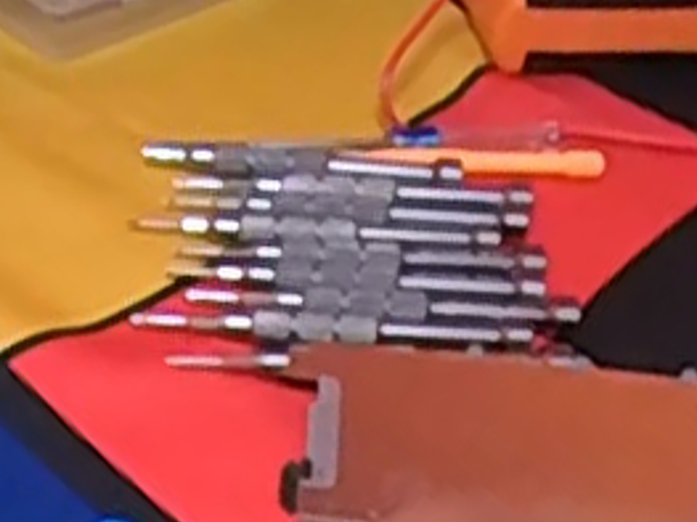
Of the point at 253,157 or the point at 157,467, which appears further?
the point at 253,157

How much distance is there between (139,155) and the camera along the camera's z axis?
0.50 meters

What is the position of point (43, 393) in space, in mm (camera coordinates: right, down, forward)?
(-77, 33, 415)

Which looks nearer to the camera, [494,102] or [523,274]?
[523,274]

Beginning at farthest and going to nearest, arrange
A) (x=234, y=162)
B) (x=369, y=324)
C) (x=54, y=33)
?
(x=54, y=33), (x=234, y=162), (x=369, y=324)

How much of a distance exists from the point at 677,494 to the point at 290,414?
0.10 m

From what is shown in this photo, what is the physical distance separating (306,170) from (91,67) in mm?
87

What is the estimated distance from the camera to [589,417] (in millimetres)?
427

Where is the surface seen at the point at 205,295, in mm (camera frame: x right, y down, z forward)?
(-39, 9, 450)

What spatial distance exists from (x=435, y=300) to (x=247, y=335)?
5.4 cm

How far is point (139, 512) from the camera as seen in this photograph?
1.277 ft

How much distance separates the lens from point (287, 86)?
0.55 m

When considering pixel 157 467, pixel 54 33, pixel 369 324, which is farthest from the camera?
pixel 54 33

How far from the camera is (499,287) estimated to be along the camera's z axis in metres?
0.47

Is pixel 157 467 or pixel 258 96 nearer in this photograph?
pixel 157 467

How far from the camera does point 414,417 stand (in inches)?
16.47

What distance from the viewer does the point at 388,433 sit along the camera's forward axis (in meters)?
0.41

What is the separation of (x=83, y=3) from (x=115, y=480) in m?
0.23

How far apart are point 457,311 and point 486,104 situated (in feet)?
0.37

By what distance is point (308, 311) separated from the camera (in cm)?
44.4

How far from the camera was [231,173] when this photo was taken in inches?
19.49

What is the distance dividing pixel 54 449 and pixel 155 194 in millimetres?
107

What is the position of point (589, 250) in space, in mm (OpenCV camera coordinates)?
(68, -3, 482)
